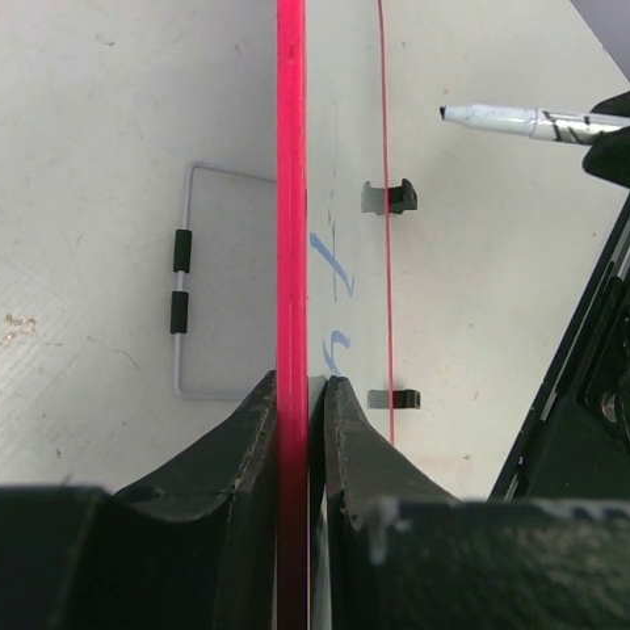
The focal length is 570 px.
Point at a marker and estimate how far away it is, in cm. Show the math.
Pixel: (567, 127)
Edge pixels: (443, 116), (613, 131)
Span in the image = √((613 − 443)² + (131 − 116)²) = 171 px
Actual span ≈ 5.4 cm
Depth = focal length × actual span / span in the image = 570 × 5.4 / 171 = 18.0 cm
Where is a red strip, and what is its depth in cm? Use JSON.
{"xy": [293, 190], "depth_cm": 11.8}
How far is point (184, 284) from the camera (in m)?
0.359
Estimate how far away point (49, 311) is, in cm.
32.1
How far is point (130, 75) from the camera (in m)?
0.358
